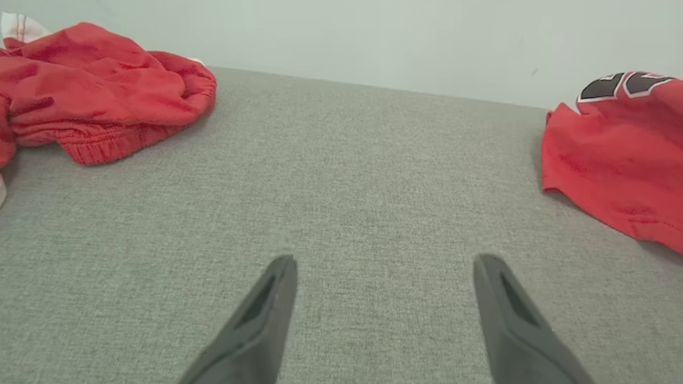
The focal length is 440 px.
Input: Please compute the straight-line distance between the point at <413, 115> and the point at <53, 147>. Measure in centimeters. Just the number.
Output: 27.5
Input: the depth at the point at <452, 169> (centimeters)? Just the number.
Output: 31.4
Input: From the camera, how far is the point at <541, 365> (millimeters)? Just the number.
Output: 69
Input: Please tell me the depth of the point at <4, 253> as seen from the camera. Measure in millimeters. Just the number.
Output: 221
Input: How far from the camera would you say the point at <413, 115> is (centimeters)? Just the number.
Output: 40.4
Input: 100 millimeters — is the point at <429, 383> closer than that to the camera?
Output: No
